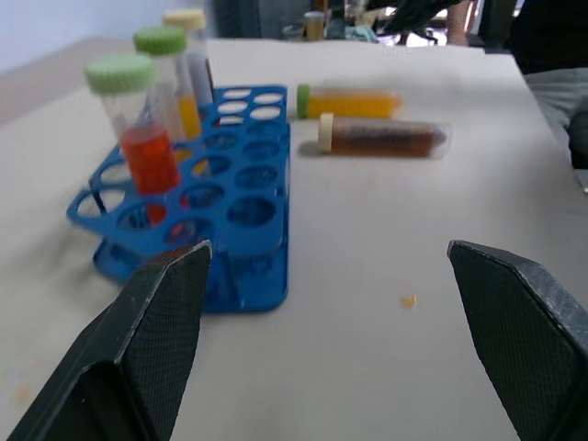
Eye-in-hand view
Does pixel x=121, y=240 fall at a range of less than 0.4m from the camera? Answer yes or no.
Yes.
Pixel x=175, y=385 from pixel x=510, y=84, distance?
53.8cm.
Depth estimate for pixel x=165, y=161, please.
21.5cm.
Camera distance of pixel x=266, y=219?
21.3cm.
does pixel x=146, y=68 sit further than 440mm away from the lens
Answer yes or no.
No.
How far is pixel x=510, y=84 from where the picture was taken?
46.1cm.
